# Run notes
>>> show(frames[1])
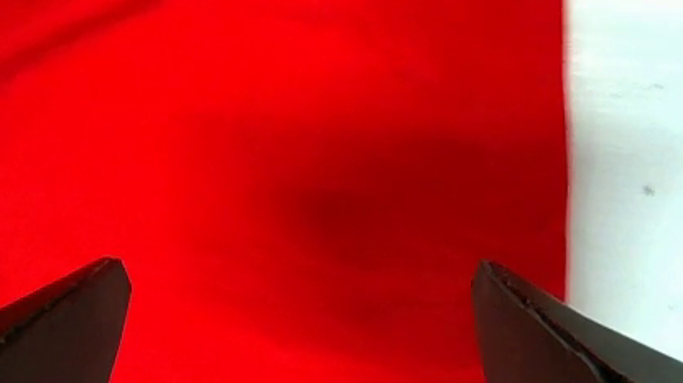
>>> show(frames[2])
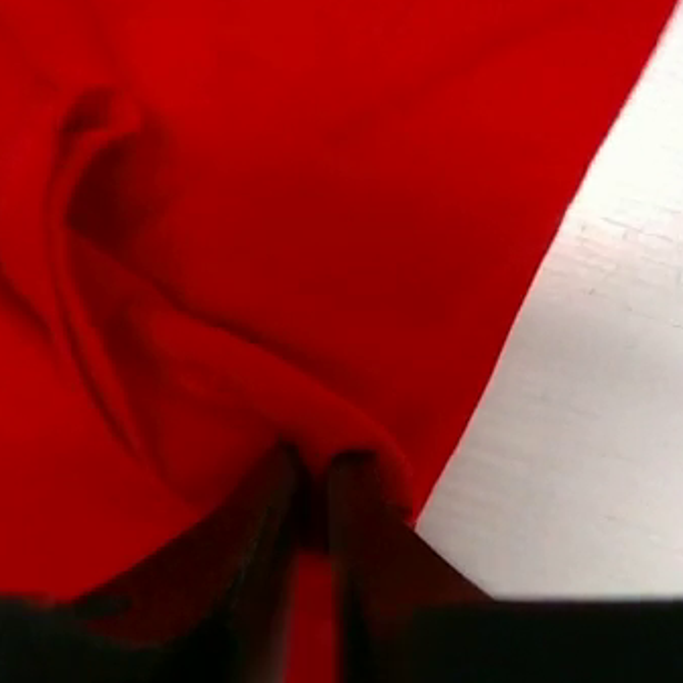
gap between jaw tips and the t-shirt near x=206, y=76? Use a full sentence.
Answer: The separation between the fingertips and the t-shirt near x=206, y=76 measures 10 cm.
